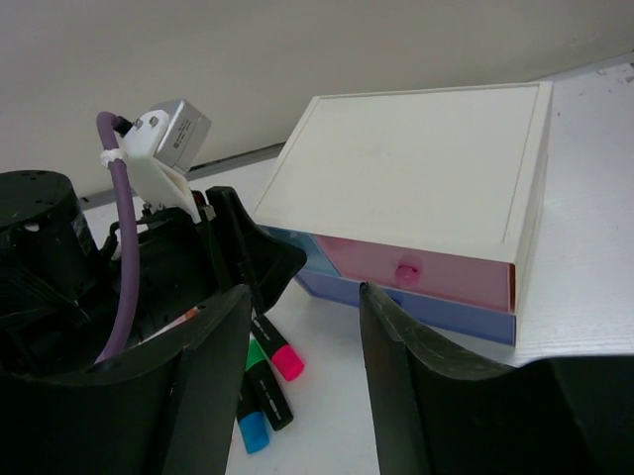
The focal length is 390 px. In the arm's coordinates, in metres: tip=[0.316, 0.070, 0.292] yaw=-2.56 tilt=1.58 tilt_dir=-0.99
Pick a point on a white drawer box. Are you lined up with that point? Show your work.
White drawer box: at (414, 187)
Spot straight below the gripper: (435, 445)
Offset right in the image ≈ 0.043 m, ignoring height (the point only appears left of the landing spot because of the viewpoint)
Offset up in the image ≈ 0.143 m
Image right, in the arm's axes = (cos(yaw), sin(yaw)) = (cos(-2.56), sin(-2.56)) = (-0.836, -0.549)
Image up, in the arm's axes = (-sin(yaw), cos(yaw)) = (0.549, -0.836)
Move = offset right · image right + offset up · image up = 0.043 · (-0.836, -0.549) + 0.143 · (0.549, -0.836) = (0.043, -0.143) m
Target = tip + move = (0.316, 0.070) + (0.043, -0.143) = (0.359, -0.073) m
Length of the move = √(0.043² + (-0.143)²) = 0.149 m
Lined up (within 0.02 m)? 0.149 ≥ 0.02, so no
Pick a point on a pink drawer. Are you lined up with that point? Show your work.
Pink drawer: at (470, 281)
Spot straight below the gripper: (435, 445)
Offset right in the image ≈ 0.062 m
Offset up in the image ≈ 0.073 m
Image right, in the arm's axes = (cos(yaw), sin(yaw)) = (cos(-2.56), sin(-2.56)) = (-0.836, -0.549)
Image up, in the arm's axes = (-sin(yaw), cos(yaw)) = (0.549, -0.836)
Move = offset right · image right + offset up · image up = 0.062 · (-0.836, -0.549) + 0.073 · (0.549, -0.836) = (-0.012, -0.095) m
Target = tip + move = (0.316, 0.070) + (-0.012, -0.095) = (0.304, -0.025) m
Length of the move = √((-0.012)² + (-0.095)²) = 0.096 m
Lined up (within 0.02 m)? 0.096 ≥ 0.02, so no
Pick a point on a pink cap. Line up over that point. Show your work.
Pink cap: at (287, 361)
Spot straight below the gripper: (435, 445)
Offset right in the image ≈ -0.136 m
Offset up in the image ≈ 0.092 m
Image right, in the arm's axes = (cos(yaw), sin(yaw)) = (cos(-2.56), sin(-2.56)) = (-0.836, -0.549)
Image up, in the arm's axes = (-sin(yaw), cos(yaw)) = (0.549, -0.836)
Move = offset right · image right + offset up · image up = -0.136 · (-0.836, -0.549) + 0.092 · (0.549, -0.836) = (0.164, -0.002) m
Target = tip + move = (0.316, 0.070) + (0.164, -0.002) = (0.480, 0.068) m
Length of the move = √(0.164² + (-0.002)²) = 0.164 m
Lined up before moving (within 0.02 m)? 0.164 ≥ 0.02, so no
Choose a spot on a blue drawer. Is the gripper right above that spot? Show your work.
Blue drawer: at (491, 326)
Spot straight below the gripper: (435, 445)
Offset right in the image ≈ 0.071 m
Offset up in the image ≈ 0.075 m
Image right, in the arm's axes = (cos(yaw), sin(yaw)) = (cos(-2.56), sin(-2.56)) = (-0.836, -0.549)
Image up, in the arm's axes = (-sin(yaw), cos(yaw)) = (0.549, -0.836)
Move = offset right · image right + offset up · image up = 0.071 · (-0.836, -0.549) + 0.075 · (0.549, -0.836) = (-0.018, -0.102) m
Target = tip + move = (0.316, 0.070) + (-0.018, -0.102) = (0.298, -0.032) m
Length of the move = √((-0.018)² + (-0.102)²) = 0.104 m
Lined up (within 0.02 m)? 0.104 ≥ 0.02, so no
